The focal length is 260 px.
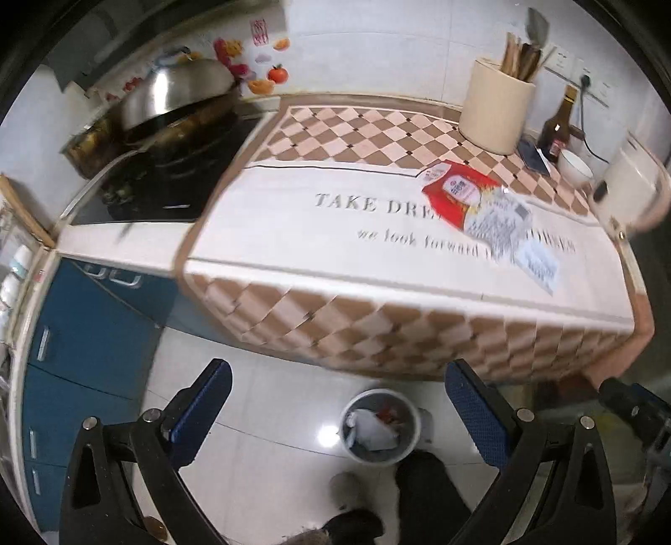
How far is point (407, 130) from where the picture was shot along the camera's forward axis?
49.1 cm

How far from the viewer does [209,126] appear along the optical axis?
1.297 ft

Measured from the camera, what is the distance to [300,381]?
99.0 cm

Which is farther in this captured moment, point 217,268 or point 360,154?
point 360,154

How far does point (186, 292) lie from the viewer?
386mm

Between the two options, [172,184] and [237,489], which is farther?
[237,489]

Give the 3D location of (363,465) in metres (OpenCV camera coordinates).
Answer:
(0.102, 0.700, 0.811)

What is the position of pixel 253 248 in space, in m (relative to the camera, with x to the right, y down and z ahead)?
(-0.116, -0.050, 0.344)

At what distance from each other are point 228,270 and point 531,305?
419 millimetres

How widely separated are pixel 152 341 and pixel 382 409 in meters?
1.127

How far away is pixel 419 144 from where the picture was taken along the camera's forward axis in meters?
0.458

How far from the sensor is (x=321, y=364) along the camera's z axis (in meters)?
0.535

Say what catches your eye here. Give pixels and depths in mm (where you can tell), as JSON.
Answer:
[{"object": "steel lid", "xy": [176, 94], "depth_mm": 305}, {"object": "dark bottle", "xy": [555, 125]}, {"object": "red snack wrapper", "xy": [455, 190], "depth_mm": 366}, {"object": "cream utensil holder", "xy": [497, 109], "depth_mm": 358}, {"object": "white bowl", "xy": [576, 165]}, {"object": "white trash bin", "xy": [379, 425], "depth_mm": 711}]

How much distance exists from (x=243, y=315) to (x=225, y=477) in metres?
0.913

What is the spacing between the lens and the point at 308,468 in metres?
0.814

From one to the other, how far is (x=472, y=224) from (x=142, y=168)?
0.796m

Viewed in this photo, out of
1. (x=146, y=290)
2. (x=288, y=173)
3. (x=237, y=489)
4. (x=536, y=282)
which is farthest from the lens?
(x=237, y=489)

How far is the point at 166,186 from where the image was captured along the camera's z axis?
0.455m
